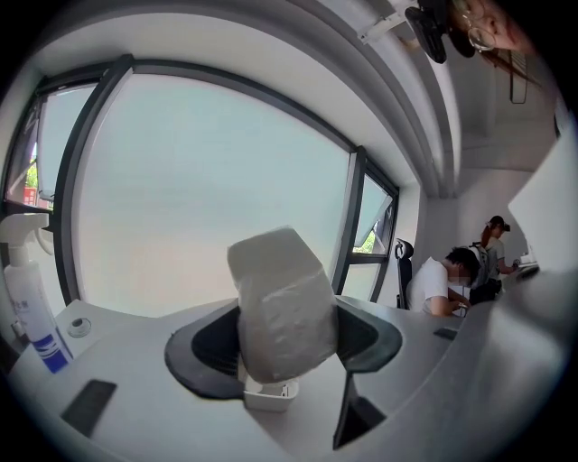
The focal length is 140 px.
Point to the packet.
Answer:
(284, 308)

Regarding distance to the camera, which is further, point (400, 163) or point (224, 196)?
point (400, 163)

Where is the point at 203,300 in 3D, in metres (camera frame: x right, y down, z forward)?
(-0.418, 0.349, 0.581)

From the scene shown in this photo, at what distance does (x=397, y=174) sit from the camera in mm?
1036

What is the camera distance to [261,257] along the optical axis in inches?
3.66

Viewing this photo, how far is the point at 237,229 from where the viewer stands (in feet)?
2.09

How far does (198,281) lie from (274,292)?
67.1 centimetres

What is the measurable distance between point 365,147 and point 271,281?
46.44 inches

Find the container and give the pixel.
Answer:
[268, 396]

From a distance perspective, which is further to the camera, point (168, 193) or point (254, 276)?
point (168, 193)

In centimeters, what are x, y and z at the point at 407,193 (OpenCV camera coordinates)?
(133.1, -42.2, 118.5)

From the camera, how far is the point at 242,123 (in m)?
0.57

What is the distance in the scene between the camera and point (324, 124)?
2.347 feet

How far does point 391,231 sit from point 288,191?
1277mm

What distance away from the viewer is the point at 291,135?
705mm

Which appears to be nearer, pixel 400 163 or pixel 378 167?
pixel 400 163

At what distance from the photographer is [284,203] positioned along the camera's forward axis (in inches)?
29.13

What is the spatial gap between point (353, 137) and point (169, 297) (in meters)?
1.45

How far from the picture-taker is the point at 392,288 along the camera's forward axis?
1115mm
